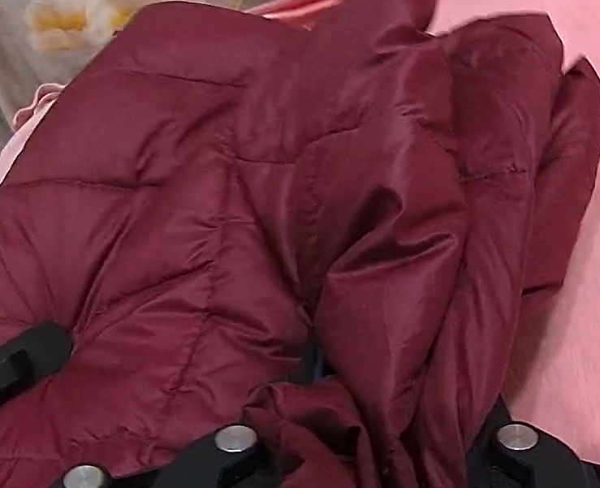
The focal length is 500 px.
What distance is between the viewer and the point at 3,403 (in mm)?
139

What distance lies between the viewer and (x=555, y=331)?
15.3cm

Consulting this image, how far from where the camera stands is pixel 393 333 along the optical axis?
8.8cm

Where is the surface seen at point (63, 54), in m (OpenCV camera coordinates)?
(-0.358, -0.269, 0.648)

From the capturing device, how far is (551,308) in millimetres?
161

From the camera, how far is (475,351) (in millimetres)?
88

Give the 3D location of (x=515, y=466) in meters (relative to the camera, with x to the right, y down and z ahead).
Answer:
(0.034, 0.037, 0.071)

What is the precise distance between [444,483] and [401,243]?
1.81 inches

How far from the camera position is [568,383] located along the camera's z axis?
0.136 m

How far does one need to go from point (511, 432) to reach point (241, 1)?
23.52 inches

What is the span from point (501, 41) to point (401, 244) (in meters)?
0.075

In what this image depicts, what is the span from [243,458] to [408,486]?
0.092 ft

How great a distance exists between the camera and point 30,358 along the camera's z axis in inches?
5.91

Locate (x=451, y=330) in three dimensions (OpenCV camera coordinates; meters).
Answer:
(0.028, 0.017, 0.091)

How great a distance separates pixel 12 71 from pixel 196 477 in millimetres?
781

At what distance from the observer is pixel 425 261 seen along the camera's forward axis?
0.093 metres

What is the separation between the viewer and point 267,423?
86 millimetres
